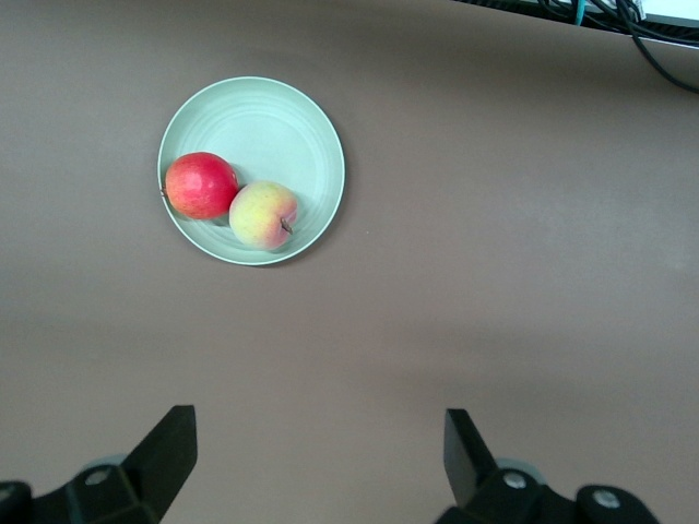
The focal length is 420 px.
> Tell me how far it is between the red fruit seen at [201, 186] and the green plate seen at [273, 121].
Estimated: 5.1 inches.
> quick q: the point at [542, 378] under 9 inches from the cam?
no
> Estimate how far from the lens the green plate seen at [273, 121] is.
That's 20.8 inches.
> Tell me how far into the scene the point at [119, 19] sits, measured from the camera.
Somewhere near 20.5 inches.
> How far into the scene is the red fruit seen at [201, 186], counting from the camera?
Roughly 18.4 inches.
